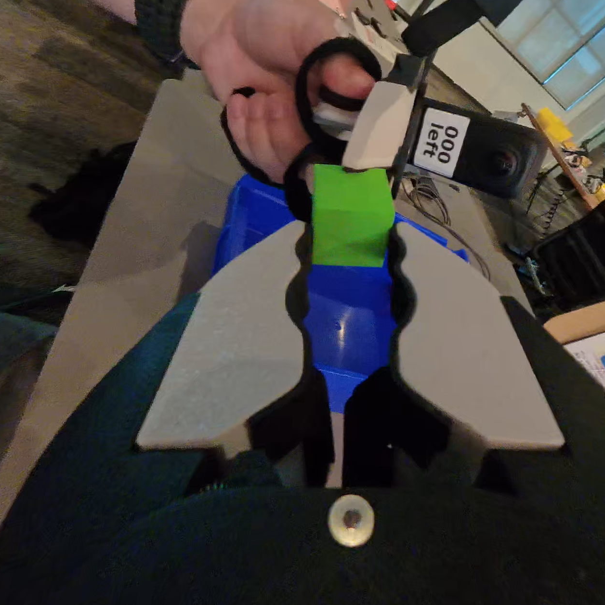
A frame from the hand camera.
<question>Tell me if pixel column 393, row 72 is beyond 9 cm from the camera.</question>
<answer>Yes</answer>
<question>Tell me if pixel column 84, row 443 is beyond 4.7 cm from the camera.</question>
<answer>Yes</answer>
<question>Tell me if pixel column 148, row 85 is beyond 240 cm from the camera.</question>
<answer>No</answer>
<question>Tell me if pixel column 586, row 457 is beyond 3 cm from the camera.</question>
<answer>Yes</answer>
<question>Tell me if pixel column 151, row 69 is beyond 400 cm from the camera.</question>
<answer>No</answer>
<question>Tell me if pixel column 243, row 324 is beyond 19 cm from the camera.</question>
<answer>No</answer>
